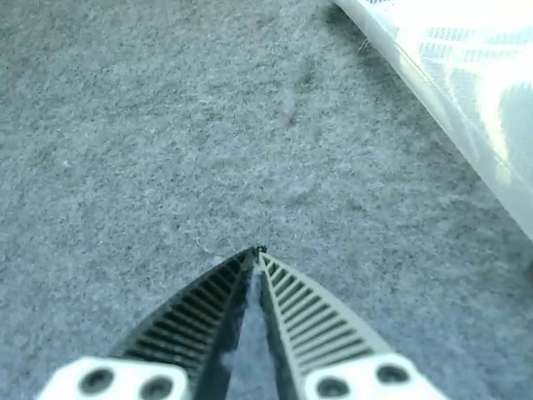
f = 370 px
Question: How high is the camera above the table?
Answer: 15.3 centimetres

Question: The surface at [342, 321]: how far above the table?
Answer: 5.4 centimetres

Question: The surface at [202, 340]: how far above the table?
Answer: 6.9 centimetres

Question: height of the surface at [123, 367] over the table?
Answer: 8.4 centimetres

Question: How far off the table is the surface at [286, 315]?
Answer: 5.3 centimetres

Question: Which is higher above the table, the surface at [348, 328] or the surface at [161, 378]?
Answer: the surface at [161, 378]

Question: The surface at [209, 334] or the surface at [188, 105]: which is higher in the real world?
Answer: the surface at [209, 334]

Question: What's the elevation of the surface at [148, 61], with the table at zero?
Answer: 0.0 centimetres

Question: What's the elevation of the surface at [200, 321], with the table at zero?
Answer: 6.3 centimetres

